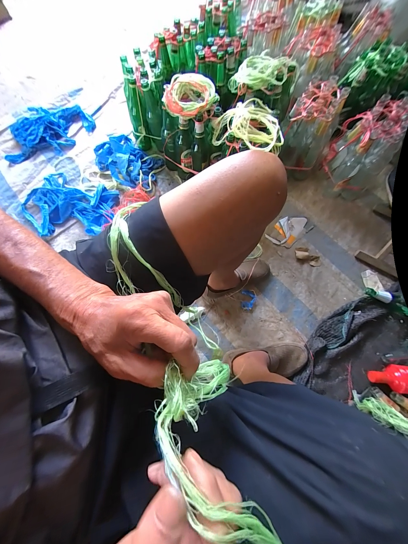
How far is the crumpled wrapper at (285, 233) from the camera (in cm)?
83.9
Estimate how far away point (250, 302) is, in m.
0.736
